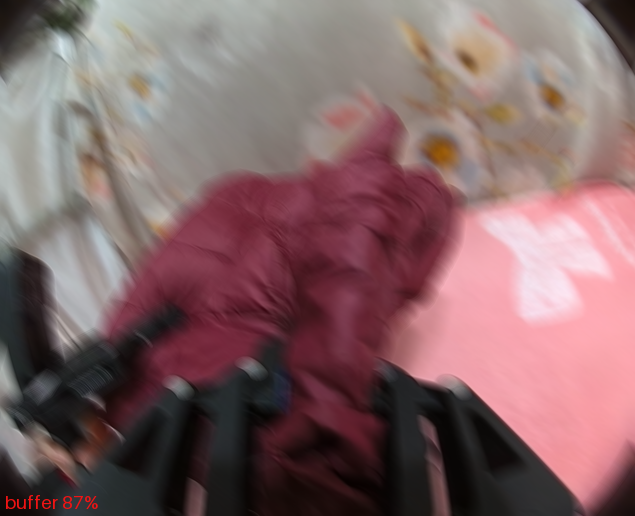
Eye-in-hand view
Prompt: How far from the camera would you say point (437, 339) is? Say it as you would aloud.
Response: twenty-six centimetres

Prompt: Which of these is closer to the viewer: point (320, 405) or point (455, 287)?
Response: point (320, 405)

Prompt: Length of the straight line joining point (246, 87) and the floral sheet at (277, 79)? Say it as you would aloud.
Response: six centimetres

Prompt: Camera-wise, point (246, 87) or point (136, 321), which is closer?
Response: point (136, 321)

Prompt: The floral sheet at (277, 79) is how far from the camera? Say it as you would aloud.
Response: thirty-two centimetres

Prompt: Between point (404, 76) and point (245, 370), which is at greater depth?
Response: point (404, 76)

